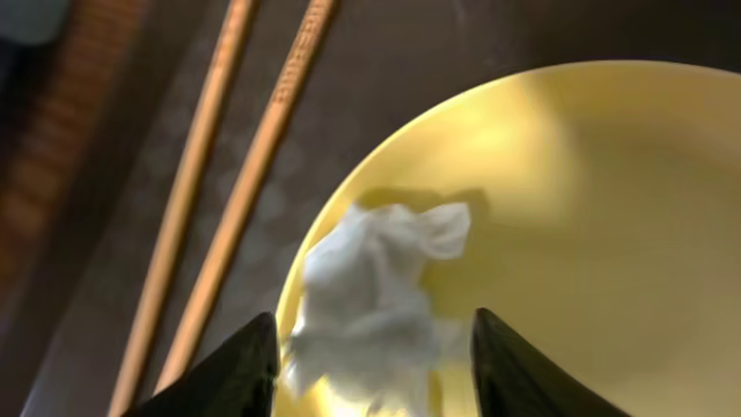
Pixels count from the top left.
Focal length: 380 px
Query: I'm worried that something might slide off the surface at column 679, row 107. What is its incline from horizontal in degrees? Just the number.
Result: 44
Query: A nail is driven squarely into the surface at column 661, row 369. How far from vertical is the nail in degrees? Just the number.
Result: 0
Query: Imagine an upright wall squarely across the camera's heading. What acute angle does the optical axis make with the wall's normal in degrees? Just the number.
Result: 75
